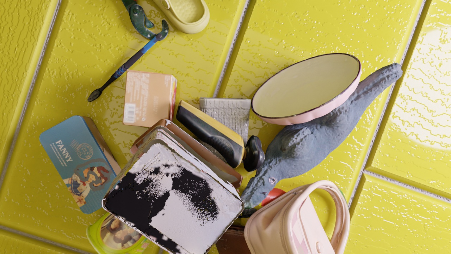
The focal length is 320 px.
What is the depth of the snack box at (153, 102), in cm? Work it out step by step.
Opposite edges: (148, 72), (148, 127)
Real size ≈ 9.9 cm
Size in pixels = 127 - 72 = 55 px
Depth = focal length × real size / size in pixels = 320 × 9.9 / 55 = 57.6 cm
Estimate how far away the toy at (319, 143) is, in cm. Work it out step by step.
Opposite edges: (245, 207), (399, 64)
Real size ≈ 37.5 cm
Size in pixels = √((399 - 245)² + (207 - 64)²) = 210 px
Depth = focal length × real size / size in pixels = 320 × 37.5 / 210 = 57.1 cm
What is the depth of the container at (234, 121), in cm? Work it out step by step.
Opposite edges: (224, 98), (224, 161)
Real size ≈ 11.6 cm
Size in pixels = 161 - 98 = 63 px
Depth = focal length × real size / size in pixels = 320 × 11.6 / 63 = 58.9 cm
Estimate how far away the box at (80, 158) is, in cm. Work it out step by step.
Opposite edges: (51, 127), (100, 208)
Real size ≈ 17.5 cm
Size in pixels = √((100 - 51)² + (208 - 127)²) = 95 px
Depth = focal length × real size / size in pixels = 320 × 17.5 / 95 = 58.9 cm
